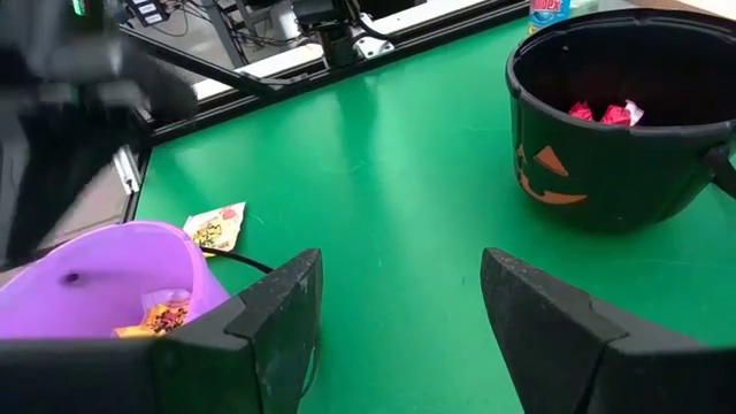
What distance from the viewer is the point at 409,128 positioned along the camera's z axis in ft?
1.65

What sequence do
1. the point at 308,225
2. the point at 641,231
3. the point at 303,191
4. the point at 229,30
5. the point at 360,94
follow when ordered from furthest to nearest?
the point at 229,30 > the point at 360,94 > the point at 303,191 > the point at 308,225 > the point at 641,231

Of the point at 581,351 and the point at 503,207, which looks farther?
the point at 503,207

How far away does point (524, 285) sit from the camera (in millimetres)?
82

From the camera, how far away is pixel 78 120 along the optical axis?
179 millimetres

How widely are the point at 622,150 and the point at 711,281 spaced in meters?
0.15

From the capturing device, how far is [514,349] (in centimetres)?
8.7

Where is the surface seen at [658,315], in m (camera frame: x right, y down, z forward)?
(0.224, 0.085, 0.284)

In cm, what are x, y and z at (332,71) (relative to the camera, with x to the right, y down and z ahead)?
(-5.6, -22.3, 62.4)

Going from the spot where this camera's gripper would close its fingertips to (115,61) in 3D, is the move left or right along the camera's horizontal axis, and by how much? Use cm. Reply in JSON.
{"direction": "left", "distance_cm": 11.2}

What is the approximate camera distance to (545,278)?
0.08 m

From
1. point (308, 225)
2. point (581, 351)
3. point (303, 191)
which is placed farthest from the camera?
point (303, 191)

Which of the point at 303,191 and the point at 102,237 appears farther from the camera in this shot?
the point at 303,191

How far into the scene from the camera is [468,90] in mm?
531

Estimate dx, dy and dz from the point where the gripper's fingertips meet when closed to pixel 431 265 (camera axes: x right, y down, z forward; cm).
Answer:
(5.2, 3.9, 24.9)

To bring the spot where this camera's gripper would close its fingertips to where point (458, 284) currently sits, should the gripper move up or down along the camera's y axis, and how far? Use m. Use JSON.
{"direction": "down", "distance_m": 0.053}

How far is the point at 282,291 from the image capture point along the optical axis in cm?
7.6

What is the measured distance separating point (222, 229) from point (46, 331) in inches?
7.37

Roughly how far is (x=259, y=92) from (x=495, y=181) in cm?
40.6

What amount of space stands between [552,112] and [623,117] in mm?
160

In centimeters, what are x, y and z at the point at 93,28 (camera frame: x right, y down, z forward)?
(-14.4, -9.4, 19.6)

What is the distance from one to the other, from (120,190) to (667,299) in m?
0.67

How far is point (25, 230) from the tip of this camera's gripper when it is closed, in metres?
0.18

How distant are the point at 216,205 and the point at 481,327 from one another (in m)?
0.35

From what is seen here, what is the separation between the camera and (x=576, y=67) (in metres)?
0.36

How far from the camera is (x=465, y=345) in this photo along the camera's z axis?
30.2cm

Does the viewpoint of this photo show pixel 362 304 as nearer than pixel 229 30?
Yes
